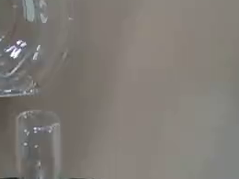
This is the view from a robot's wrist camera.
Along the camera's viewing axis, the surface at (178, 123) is 38.3 centimetres out.
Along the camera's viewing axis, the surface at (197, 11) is 35.8 centimetres out.
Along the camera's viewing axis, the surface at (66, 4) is 28.6 centimetres out.
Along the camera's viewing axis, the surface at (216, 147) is 42.0 centimetres out.
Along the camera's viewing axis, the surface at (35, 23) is 27.2 centimetres out.
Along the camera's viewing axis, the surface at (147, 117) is 36.0 centimetres out.
